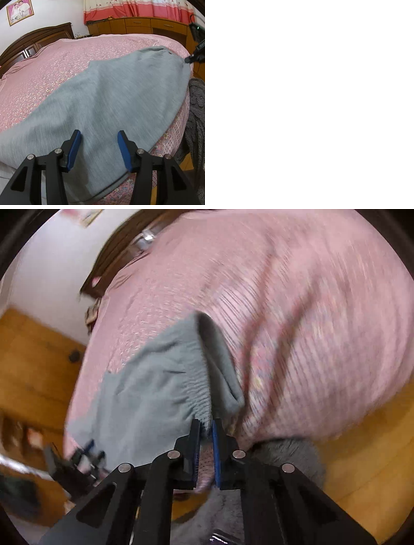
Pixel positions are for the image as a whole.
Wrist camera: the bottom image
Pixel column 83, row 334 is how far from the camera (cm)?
213.9 centimeters

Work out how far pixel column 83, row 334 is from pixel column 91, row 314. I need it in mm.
827 millimeters

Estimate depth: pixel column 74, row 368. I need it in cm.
192.4 centimeters

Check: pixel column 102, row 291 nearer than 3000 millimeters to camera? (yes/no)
Yes

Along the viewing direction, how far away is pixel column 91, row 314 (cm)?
162.0 centimeters

